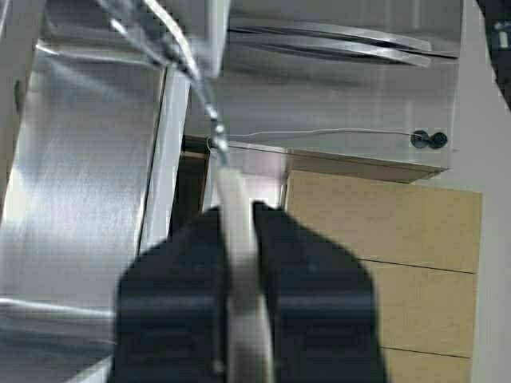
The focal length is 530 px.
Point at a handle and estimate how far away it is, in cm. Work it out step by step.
Position in the image: (299, 45)
Edges: (328, 59), (331, 39)
Size in pixels = sqrt((331 - 328)**2 + (59 - 39)**2) = 20 px
True size ~ 7.0 cm
Depth = focal length * true size / size in pixels = 530 * 7.0 / 20 = 185.5 cm
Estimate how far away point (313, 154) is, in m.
1.854
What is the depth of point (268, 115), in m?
1.843
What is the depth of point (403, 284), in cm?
212.6
